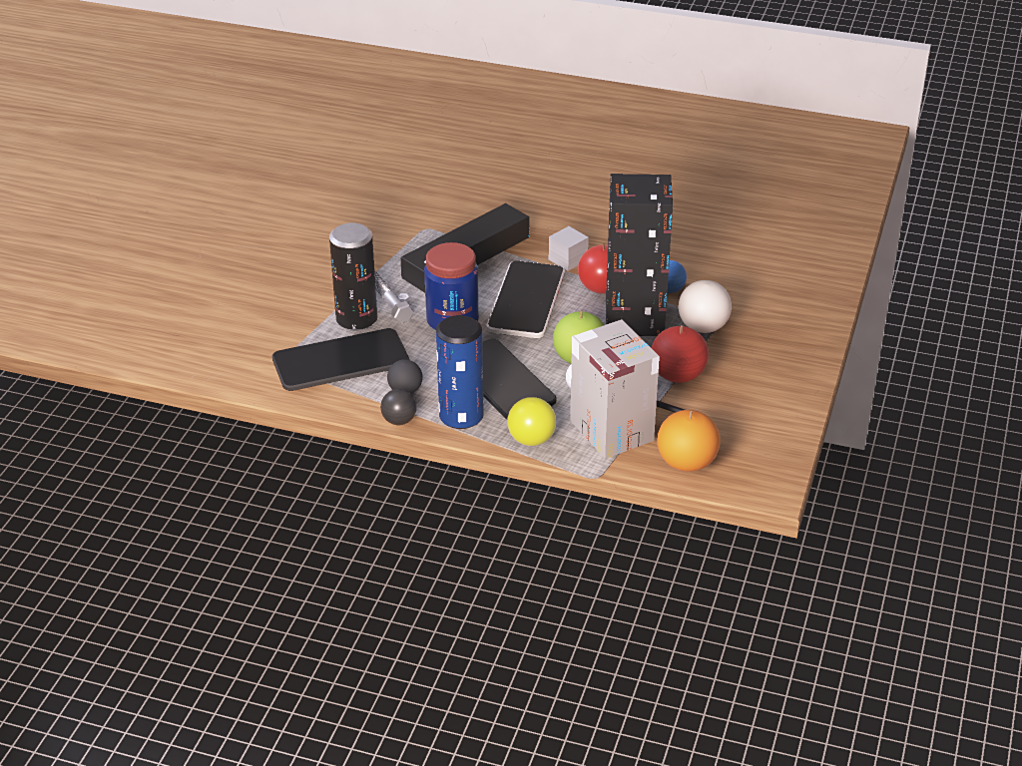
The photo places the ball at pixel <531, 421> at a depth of 2.0 meters.
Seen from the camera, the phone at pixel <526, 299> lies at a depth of 2.3 meters.
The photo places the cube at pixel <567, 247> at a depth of 2.3 meters.
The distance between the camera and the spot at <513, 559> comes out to 2.8 meters.
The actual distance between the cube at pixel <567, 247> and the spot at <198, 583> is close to 0.9 meters.
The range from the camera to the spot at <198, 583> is 2.8 meters.
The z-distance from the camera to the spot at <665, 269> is 2.1 meters.
